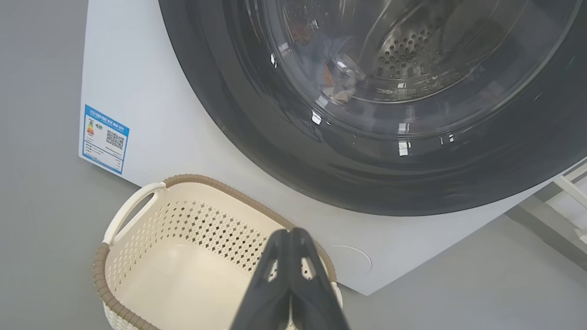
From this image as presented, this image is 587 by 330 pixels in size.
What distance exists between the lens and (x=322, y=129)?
1.202ft

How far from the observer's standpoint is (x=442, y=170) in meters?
0.353

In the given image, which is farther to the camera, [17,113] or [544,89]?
[17,113]

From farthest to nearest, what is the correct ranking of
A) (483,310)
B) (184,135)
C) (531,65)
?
1. (483,310)
2. (184,135)
3. (531,65)

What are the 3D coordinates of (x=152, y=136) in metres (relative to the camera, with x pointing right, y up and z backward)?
(-0.195, 0.040, -0.447)

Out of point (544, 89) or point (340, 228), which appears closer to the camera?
point (544, 89)

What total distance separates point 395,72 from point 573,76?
0.518ft

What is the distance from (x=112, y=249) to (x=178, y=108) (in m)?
0.184

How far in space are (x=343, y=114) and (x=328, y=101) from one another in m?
0.023

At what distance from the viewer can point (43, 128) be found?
534 millimetres

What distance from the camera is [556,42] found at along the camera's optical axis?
274 millimetres

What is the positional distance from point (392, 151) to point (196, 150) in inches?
10.31

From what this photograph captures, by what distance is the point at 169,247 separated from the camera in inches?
19.50

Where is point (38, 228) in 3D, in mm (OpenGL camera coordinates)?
(-352, -88, -433)

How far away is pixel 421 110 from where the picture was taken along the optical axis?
1.145ft

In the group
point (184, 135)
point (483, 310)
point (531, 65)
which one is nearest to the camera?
point (531, 65)

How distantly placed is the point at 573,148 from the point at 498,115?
76 millimetres

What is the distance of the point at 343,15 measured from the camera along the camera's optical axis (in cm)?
31.7

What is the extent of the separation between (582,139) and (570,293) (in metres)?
1.171

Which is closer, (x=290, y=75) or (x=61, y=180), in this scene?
(x=290, y=75)

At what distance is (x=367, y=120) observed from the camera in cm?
36.7

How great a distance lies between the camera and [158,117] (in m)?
0.425

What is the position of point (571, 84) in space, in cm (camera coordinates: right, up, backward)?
(25.5, 7.5, -28.0)
